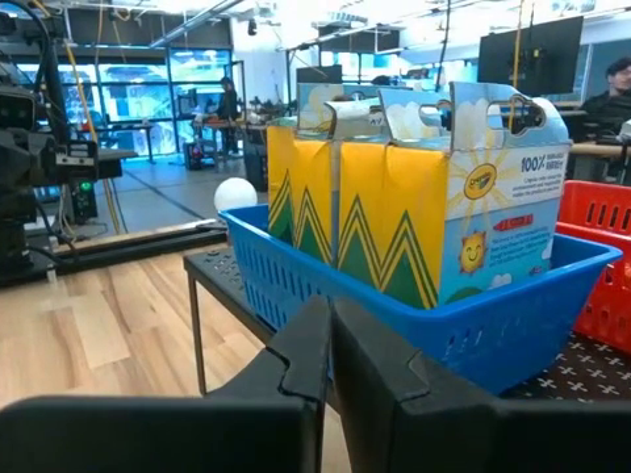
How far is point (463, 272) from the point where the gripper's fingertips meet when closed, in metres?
0.054

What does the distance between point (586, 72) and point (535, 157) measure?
15.114 feet

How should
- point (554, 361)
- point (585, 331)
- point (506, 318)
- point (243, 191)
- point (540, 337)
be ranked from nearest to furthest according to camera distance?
point (506, 318) < point (540, 337) < point (554, 361) < point (585, 331) < point (243, 191)

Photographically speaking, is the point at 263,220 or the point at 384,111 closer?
the point at 384,111

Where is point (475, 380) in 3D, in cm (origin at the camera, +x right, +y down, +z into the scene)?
(5.4, 4.9, 14.8)

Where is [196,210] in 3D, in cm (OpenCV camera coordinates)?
(-118.4, -25.3, 417.7)

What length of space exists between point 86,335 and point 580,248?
495 mm

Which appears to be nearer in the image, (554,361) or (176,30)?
(554,361)

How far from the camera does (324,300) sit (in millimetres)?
101

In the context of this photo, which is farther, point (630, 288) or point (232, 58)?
point (232, 58)

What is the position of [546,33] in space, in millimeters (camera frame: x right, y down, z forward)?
(1579, -1395, 3000)

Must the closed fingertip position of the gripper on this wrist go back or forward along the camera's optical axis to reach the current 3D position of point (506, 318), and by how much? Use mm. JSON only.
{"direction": "forward", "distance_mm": 28}

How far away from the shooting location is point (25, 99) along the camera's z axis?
0.503 m

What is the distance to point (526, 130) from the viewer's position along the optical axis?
0.145m

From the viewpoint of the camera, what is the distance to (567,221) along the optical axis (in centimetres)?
30.2

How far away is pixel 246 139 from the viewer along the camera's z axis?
5.411 meters

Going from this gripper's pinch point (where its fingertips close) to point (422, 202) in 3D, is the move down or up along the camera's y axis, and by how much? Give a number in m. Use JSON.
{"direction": "up", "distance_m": 0.030}

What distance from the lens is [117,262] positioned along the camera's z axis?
0.710 metres

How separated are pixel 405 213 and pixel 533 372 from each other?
0.088m

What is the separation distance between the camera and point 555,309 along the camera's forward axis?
154 mm

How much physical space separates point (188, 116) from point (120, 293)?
483.8 centimetres

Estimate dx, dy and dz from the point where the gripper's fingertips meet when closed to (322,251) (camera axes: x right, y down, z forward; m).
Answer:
(-0.002, -0.013, 0.076)

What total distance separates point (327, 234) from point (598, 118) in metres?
2.874

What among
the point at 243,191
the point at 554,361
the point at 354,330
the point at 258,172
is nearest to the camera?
the point at 354,330

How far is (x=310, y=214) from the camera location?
0.185m

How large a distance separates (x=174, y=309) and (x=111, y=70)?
16.289ft

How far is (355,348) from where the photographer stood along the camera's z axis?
0.078 metres
